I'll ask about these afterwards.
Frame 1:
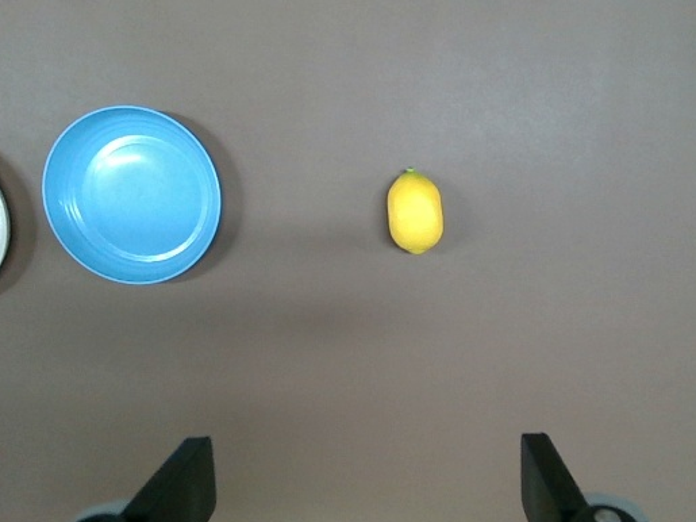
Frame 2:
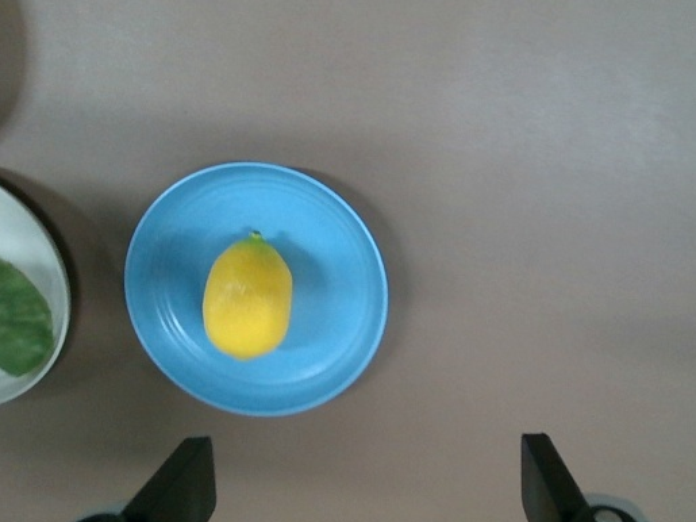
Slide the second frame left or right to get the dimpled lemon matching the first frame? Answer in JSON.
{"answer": "right"}
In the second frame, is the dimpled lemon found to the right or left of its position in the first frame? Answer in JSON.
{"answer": "left"}
